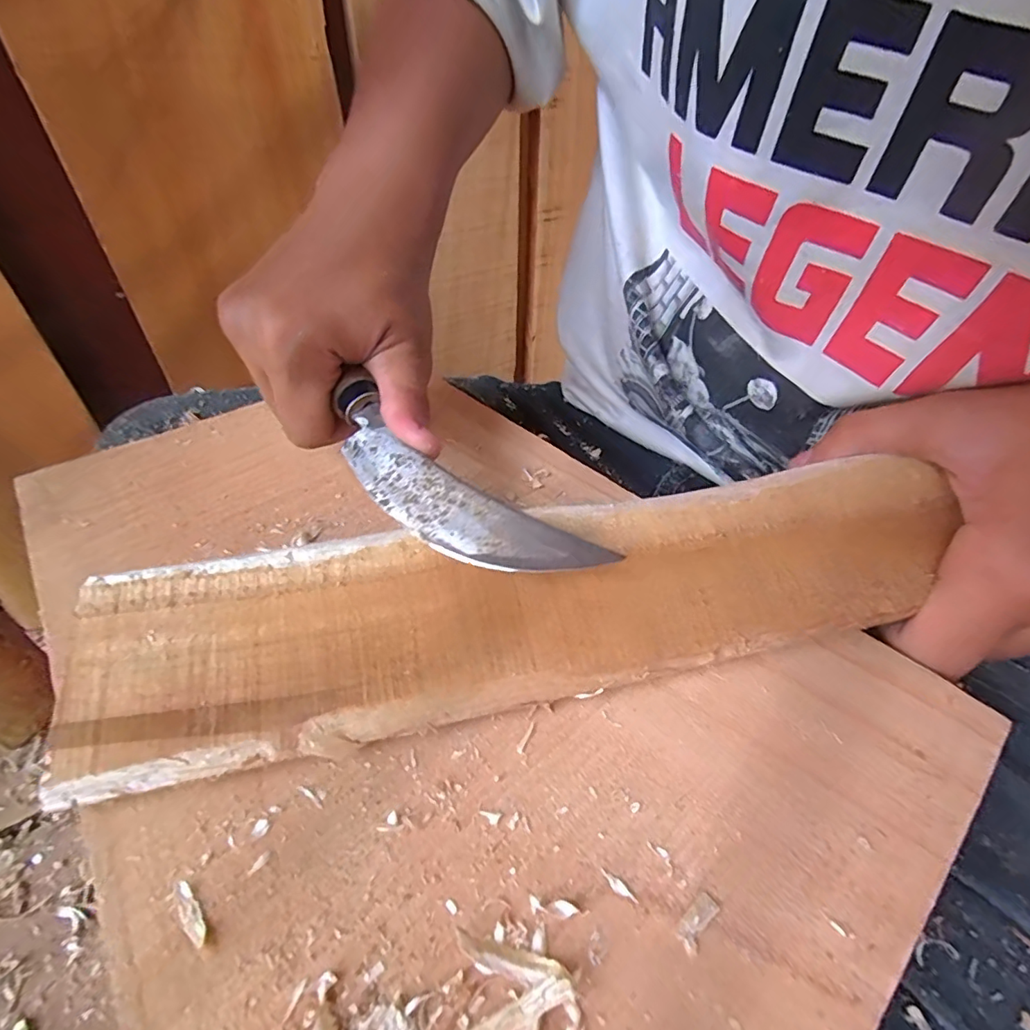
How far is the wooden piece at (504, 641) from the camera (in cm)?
16.6
